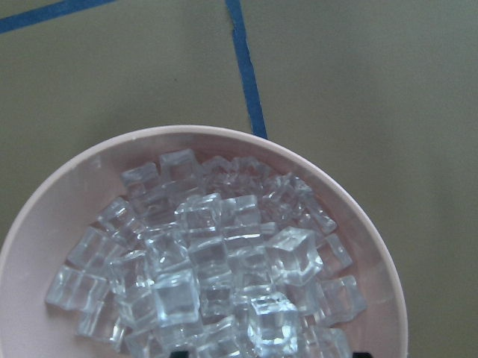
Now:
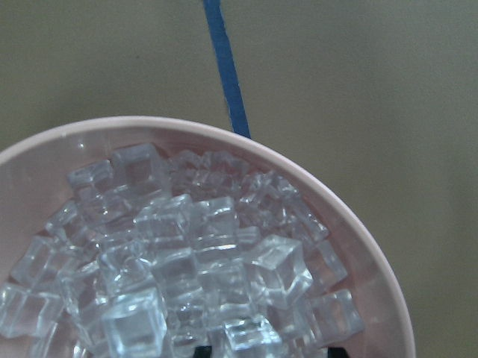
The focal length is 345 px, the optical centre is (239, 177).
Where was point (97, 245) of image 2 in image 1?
[139, 236]
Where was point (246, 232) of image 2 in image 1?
[266, 226]
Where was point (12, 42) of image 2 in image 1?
[69, 65]
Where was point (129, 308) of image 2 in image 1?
[172, 281]
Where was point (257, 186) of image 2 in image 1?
[277, 186]
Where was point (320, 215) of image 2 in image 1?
[330, 212]
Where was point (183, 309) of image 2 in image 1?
[214, 288]
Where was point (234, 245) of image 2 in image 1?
[257, 235]
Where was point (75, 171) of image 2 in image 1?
[128, 172]
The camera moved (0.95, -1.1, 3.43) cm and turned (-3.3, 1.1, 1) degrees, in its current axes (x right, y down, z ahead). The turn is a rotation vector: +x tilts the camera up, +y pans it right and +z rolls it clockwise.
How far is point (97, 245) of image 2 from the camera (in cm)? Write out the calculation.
Match in image 1: (139, 236)
Lens distortion: small
With the camera's turn undone = (139, 236) rotated by (3.3, -1.1, -1) degrees = (134, 218)
Shift in x = 134 - 97 = 37 px
Pixels from centre = 134 - 239 = -105 px
Depth = (focal length · move right - pixels from centre · move ahead) / shift = (345 · 0.95 - (-105) · 3.43) / 37 = (327.75 - (-360.15)) / 37 = 687.9 / 37 = 18.6 cm
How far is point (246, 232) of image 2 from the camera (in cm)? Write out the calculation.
Match in image 1: (266, 226)
Lens distortion: small
With the camera's turn undone = (266, 226) rotated by (3.3, -1.1, -1) degrees = (260, 205)
Shift in y = 205 - 232 = -27 px
Pixels from centre = 205 - 177 = 28 px
Depth = (focal length · move down - pixels from centre · move ahead) / shift = (345 · (-1.1) - 28 · 3.43) / (-27) = (-379.5 - 96.04) / (-27) = -475.54 / (-27) = 17.6 cm
